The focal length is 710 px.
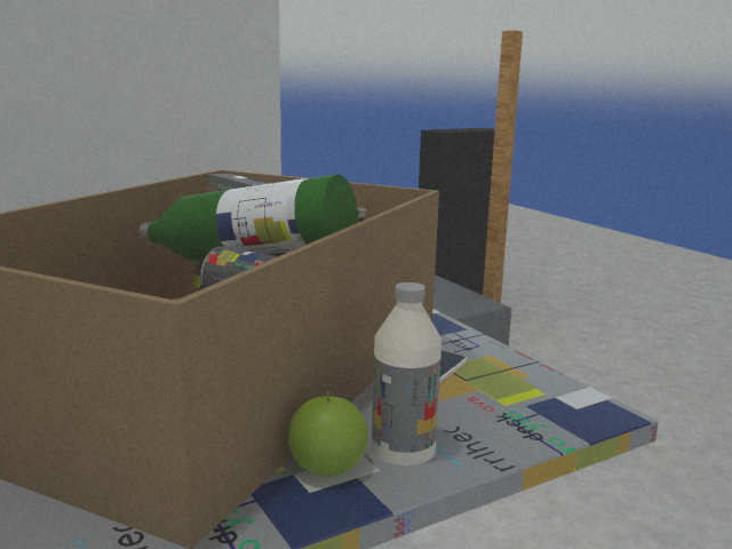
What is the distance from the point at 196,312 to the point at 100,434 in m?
0.154

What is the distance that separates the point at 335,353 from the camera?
809 mm

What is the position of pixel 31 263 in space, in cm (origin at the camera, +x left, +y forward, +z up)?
(41.9, 88.3, 1.4)

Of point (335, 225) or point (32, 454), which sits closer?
point (32, 454)

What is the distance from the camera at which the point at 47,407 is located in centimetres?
63.5

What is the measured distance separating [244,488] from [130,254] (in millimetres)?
497

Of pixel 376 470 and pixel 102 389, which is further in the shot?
pixel 376 470

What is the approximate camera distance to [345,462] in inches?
27.07

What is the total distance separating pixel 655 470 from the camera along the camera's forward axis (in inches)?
93.90

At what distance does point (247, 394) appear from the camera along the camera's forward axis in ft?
2.127

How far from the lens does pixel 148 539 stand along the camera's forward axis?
612 millimetres

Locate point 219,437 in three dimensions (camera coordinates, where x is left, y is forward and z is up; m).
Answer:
(0.128, 0.616, -0.142)

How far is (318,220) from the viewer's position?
0.823 metres

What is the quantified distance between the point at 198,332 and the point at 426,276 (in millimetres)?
545

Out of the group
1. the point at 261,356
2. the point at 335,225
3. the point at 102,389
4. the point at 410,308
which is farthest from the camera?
the point at 335,225

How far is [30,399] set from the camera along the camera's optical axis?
64.3 cm

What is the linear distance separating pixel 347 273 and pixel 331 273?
0.134ft

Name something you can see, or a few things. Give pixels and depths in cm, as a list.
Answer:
- bottle (406, 381): 70.8 cm
